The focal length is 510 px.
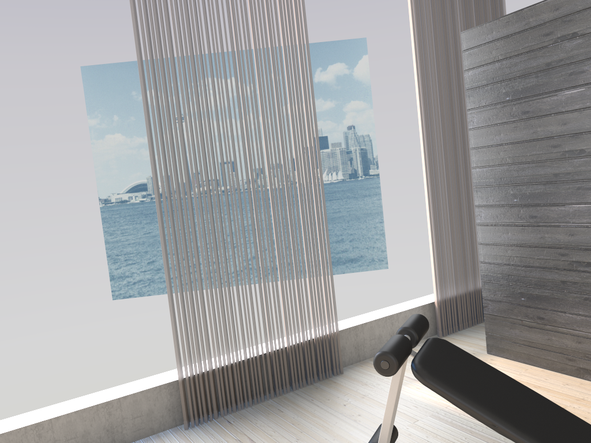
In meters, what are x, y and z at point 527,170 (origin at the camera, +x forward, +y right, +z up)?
(3.04, 1.38, 0.30)

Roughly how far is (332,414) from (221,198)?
136 cm

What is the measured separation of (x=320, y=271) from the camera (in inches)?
130

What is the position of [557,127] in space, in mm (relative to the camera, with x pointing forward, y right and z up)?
(2857, 1461, 527)

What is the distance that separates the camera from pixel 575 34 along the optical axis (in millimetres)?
2709

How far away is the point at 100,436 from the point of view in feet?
8.75

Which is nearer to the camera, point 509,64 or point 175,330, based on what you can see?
point 175,330

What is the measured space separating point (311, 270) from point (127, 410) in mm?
1336

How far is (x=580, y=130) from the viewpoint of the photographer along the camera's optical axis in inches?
108

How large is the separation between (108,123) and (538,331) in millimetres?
32251

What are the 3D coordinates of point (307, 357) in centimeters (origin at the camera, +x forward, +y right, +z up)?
(335, 8, -89)

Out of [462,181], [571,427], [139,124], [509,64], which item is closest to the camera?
[571,427]

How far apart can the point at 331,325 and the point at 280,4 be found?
6.78ft

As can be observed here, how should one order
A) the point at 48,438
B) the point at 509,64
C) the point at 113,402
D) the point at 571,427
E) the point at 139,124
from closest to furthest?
the point at 571,427, the point at 48,438, the point at 113,402, the point at 509,64, the point at 139,124

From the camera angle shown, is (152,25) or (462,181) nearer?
(152,25)

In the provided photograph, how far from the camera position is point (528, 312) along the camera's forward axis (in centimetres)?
316

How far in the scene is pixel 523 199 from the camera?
10.1 feet

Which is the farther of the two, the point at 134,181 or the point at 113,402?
the point at 134,181

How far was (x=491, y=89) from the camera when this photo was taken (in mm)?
3177

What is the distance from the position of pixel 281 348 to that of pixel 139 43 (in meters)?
1.97

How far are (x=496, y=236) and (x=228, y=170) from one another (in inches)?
69.0

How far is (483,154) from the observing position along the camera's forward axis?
329 centimetres

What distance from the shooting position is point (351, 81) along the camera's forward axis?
106 ft
